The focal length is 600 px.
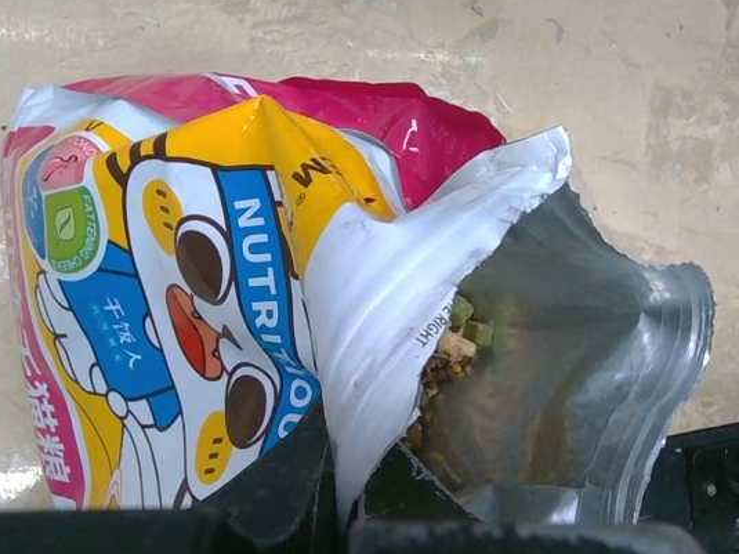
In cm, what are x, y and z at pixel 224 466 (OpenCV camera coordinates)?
(-4.3, 5.6, 17.3)

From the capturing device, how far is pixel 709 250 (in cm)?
50.7

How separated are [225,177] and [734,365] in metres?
0.527

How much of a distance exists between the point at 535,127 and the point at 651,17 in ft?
0.482

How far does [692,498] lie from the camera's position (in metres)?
0.496

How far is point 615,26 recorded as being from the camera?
1.560 feet

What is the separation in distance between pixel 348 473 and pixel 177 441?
113 millimetres

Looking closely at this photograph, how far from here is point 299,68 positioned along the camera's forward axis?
1.321ft

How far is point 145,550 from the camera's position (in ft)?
0.106

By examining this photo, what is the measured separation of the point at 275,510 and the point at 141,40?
0.371 m

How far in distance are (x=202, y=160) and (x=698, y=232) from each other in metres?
0.475

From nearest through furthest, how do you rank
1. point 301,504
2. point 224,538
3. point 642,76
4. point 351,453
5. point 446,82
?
point 224,538 < point 301,504 < point 351,453 < point 446,82 < point 642,76

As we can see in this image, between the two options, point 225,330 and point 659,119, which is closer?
point 225,330

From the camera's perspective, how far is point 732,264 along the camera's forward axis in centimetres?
51.6

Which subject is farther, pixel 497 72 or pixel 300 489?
pixel 497 72

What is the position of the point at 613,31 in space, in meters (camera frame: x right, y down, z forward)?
(0.196, -0.197, 0.476)

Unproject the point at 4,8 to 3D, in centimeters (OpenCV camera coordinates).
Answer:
(-21.2, -15.6, 35.2)

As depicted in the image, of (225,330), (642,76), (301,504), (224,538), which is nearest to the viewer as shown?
(224,538)

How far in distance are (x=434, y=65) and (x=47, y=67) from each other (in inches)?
9.84

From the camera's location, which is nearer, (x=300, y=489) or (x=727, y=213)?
(x=300, y=489)

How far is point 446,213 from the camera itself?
0.116 m

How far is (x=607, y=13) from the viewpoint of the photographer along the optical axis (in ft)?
1.552

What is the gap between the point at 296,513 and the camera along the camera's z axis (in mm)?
73
